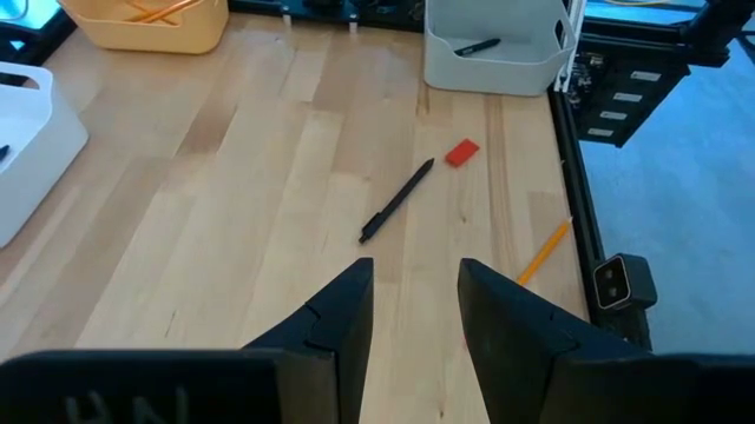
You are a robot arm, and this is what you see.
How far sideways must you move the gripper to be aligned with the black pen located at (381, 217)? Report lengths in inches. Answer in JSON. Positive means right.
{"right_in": -0.4}

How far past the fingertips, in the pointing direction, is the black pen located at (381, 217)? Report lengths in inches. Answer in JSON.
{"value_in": 11.7}

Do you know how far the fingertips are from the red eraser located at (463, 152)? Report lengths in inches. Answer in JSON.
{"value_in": 15.6}

